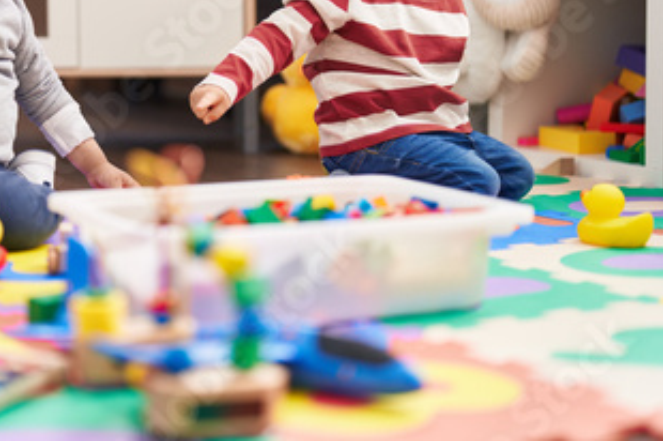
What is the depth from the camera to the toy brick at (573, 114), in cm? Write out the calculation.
Edge pixels: (555, 114), (589, 113)
True size across the line of sight ≈ 6.0 cm
Apparent size = √((589 − 555)² + (114 − 113)²) = 34 px
Focal length ≈ 1200 px
Distance = focal length × true size / apparent size = 1200 × 6.0 / 34 = 211.8 cm
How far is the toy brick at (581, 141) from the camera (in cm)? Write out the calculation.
Edge pixels: (538, 129), (614, 143)
True size across the line of sight ≈ 12.7 cm
Apparent size = √((614 − 538)² + (143 − 129)²) = 77 px
Distance = focal length × true size / apparent size = 1200 × 12.7 / 77 = 197.9 cm
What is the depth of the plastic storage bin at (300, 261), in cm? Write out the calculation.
Edge pixels: (84, 236), (534, 215)
True size across the line of sight ≈ 36.0 cm
Apparent size = √((534 − 84)² + (236 − 215)²) = 450 px
Distance = focal length × true size / apparent size = 1200 × 36.0 / 450 = 96.0 cm
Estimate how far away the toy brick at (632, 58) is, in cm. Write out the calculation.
Edge pixels: (640, 45), (640, 75)
True size across the line of sight ≈ 5.2 cm
Apparent size = 75 − 45 = 30 px
Distance = focal length × true size / apparent size = 1200 × 5.2 / 30 = 208.0 cm
